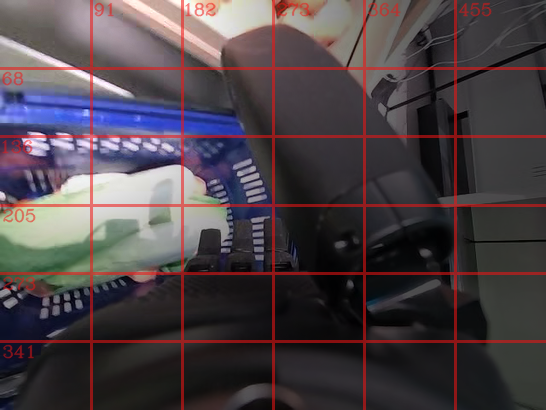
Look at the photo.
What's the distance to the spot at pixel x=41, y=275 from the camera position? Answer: ~36.7 cm
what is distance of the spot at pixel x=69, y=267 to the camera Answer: ~38.4 cm
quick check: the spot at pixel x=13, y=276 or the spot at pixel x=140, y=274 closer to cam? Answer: The spot at pixel x=13, y=276
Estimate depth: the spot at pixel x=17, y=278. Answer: ~35.0 cm
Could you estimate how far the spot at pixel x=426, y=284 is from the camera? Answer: ~5.1 cm
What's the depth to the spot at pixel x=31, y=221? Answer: ~36.5 cm
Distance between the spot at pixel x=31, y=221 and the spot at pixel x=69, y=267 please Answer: ~8.3 cm
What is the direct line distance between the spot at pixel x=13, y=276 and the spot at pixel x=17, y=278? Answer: ~0.5 cm
